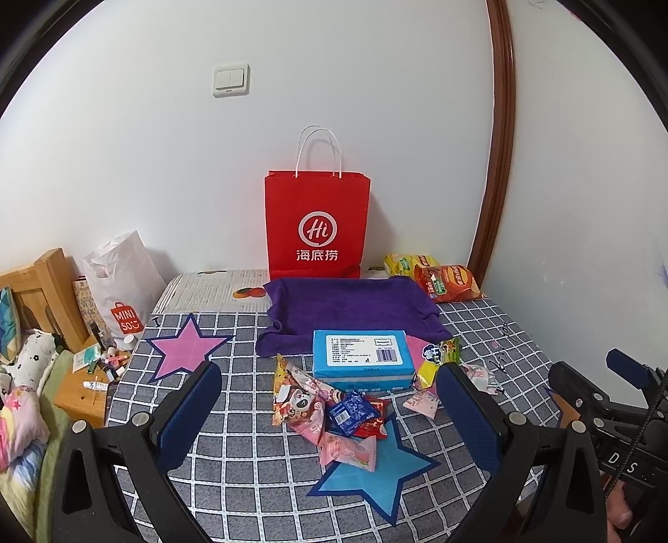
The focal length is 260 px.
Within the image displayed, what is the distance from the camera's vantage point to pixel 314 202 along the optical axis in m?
0.513

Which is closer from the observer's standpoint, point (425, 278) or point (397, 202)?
point (425, 278)

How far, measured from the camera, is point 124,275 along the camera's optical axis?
1.538ft

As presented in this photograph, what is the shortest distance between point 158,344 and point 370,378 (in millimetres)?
399

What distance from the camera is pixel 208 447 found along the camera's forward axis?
0.266 meters

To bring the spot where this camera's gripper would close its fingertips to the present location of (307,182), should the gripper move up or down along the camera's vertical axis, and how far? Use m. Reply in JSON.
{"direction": "up", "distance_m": 0.253}

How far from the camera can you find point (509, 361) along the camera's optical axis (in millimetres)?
423

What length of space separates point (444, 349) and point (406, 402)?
0.335 ft

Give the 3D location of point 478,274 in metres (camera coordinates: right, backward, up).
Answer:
(0.536, -0.813, 0.057)

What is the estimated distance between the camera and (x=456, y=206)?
2.327 ft

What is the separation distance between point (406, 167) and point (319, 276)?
1.253 feet

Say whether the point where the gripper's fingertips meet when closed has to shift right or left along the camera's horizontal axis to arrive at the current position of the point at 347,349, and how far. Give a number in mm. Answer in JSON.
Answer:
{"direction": "right", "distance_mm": 28}

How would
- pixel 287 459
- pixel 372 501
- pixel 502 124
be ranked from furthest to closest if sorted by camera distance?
pixel 502 124, pixel 287 459, pixel 372 501

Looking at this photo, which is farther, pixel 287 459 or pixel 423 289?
pixel 423 289

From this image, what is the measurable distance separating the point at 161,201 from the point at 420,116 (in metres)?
0.725

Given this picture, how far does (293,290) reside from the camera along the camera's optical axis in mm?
582

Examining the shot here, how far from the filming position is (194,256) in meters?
0.644

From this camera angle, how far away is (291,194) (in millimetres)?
497

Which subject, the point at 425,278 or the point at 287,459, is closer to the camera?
the point at 287,459

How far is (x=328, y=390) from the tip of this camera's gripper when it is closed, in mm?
233

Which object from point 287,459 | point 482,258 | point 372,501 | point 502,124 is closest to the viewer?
point 372,501

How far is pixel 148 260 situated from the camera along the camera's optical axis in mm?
543

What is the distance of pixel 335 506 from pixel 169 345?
0.400 metres

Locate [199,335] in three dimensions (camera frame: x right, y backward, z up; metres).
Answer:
(-0.255, -0.454, -0.088)

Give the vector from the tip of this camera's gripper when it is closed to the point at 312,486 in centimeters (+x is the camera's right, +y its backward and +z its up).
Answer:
(-2.0, -11.0, -19.9)

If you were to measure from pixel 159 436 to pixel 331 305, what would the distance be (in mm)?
511

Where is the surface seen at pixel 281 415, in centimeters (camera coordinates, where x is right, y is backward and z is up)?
(-5.8, -27.9, -15.1)
